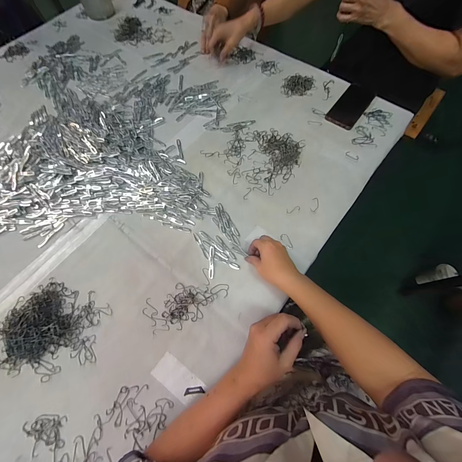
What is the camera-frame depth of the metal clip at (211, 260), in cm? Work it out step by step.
Opposite edges: (211, 245), (210, 279)
True size across the view ≈ 7.2 cm
Size in pixels = √((211 − 210)² + (279 − 245)²) = 34 px
Focal length ≈ 230 px
Depth = focal length × true size ÷ size in pixels = 230 × 7.2 ÷ 34 = 48.7 cm
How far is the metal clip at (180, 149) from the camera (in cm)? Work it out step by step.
Opposite edges: (178, 139), (181, 159)
True size across the view ≈ 5.4 cm
Size in pixels = √((181 − 178)² + (159 − 139)²) = 20 px
Depth = focal length × true size ÷ size in pixels = 230 × 5.4 ÷ 20 = 62.1 cm
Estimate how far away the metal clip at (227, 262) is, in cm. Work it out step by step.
Opposite edges: (216, 254), (240, 268)
True size across the view ≈ 5.8 cm
Size in pixels = √((240 − 216)² + (268 − 254)²) = 28 px
Depth = focal length × true size ÷ size in pixels = 230 × 5.8 ÷ 28 = 47.6 cm
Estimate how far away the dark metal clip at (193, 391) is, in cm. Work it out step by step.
Opposite edges: (183, 393), (205, 390)
True size across the view ≈ 3.8 cm
Size in pixels = √((205 − 183)² + (393 − 390)²) = 22 px
Depth = focal length × true size ÷ size in pixels = 230 × 3.8 ÷ 22 = 39.7 cm
